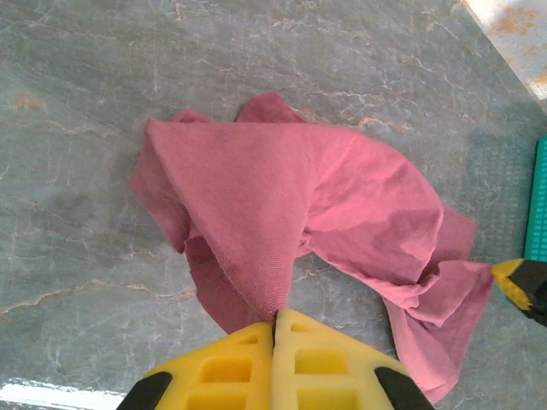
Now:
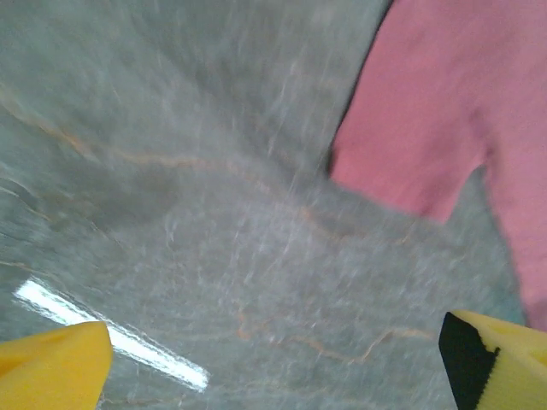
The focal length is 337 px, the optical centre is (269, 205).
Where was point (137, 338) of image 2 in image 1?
out of view
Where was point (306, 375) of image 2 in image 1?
out of view
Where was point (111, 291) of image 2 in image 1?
out of view
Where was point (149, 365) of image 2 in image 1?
out of view
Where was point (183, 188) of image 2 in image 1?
[54, 318]
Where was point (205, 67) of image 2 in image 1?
[39, 210]
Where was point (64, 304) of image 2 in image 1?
out of view
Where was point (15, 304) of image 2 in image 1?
out of view
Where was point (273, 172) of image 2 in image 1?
[142, 270]
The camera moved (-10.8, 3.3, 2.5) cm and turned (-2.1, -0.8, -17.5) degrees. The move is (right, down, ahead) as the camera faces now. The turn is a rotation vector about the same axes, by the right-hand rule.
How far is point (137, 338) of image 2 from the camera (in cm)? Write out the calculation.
In image 1: out of view, so can't triangulate
Depth by eye ≈ 21.3 cm
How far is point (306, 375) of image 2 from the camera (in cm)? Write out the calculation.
In image 1: out of view, so can't triangulate
Depth by eye ≈ 29.0 cm
